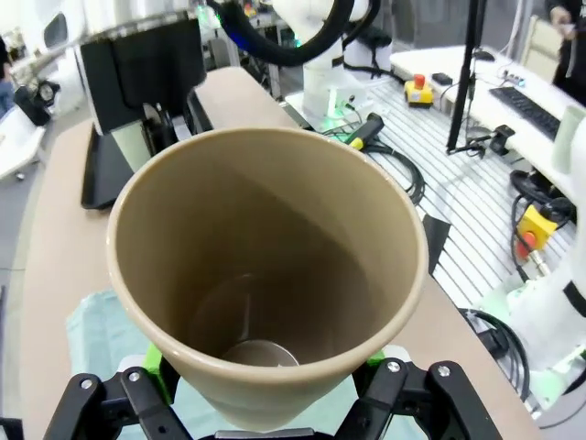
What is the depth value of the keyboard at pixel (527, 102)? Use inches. Somewhere near 31.8 in.
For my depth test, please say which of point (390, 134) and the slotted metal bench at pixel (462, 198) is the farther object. Point (390, 134) is the farther one.
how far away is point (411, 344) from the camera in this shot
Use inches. The camera is 13.7 in from point (411, 344).
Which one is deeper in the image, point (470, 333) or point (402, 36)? Farther: point (402, 36)
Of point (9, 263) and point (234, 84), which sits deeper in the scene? Looks like point (9, 263).
